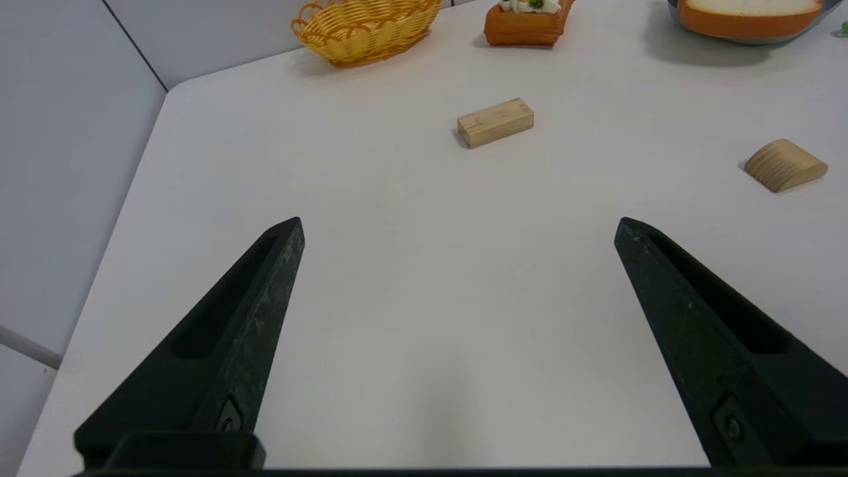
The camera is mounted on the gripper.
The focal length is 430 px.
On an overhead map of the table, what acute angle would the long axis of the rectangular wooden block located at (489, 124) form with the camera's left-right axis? 17 degrees.
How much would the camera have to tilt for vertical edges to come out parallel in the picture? 49 degrees.
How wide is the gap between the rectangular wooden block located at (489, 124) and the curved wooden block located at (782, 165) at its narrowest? 16 cm.
